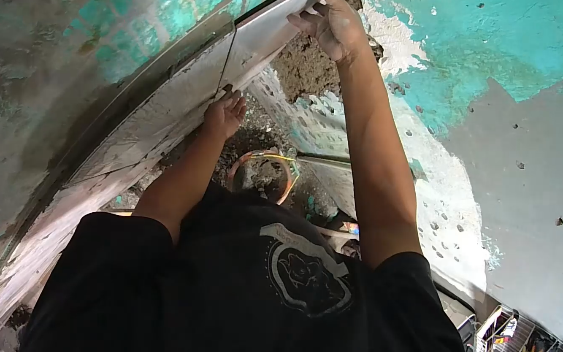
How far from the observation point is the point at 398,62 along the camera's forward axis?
0.41 m

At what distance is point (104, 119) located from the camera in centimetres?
19.9

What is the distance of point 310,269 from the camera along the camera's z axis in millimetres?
271

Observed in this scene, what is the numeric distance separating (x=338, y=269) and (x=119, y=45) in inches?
13.01

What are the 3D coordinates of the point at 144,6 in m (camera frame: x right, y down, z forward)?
(-0.069, -0.094, 0.104)

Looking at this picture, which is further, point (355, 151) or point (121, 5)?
point (355, 151)

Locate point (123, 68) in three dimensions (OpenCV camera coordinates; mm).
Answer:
(-109, -79, 150)

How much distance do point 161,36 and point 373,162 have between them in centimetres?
26.3

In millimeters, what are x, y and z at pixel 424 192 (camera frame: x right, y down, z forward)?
(394, 42, 633)

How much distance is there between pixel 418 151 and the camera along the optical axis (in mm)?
545

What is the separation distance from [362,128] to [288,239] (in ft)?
0.54

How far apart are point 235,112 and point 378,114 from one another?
0.39 meters

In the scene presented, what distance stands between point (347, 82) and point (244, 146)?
103.6 cm

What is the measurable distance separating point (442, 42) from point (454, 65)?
0.04 meters

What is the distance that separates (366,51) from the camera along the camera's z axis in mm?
283

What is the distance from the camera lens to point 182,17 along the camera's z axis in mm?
154

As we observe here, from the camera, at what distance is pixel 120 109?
20.9 cm

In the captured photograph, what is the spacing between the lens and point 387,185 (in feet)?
1.00

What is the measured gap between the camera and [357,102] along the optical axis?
12.00 inches
